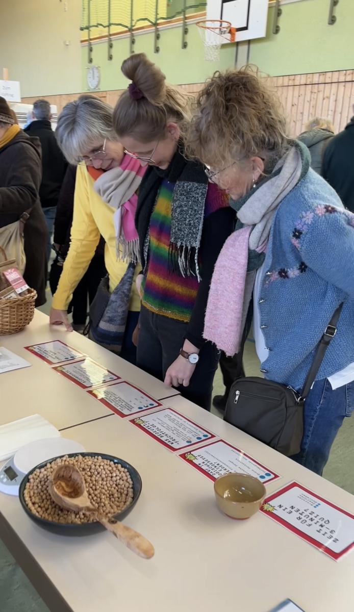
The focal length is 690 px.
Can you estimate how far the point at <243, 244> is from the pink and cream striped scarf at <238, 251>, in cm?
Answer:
2.4 centimetres
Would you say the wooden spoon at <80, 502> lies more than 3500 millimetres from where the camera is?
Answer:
No
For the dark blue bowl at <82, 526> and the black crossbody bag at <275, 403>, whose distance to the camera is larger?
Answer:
The black crossbody bag
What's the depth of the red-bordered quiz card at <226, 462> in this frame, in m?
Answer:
1.735 metres
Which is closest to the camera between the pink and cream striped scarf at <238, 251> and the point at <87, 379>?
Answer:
The pink and cream striped scarf at <238, 251>
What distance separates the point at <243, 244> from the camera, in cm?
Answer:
184.1 centimetres
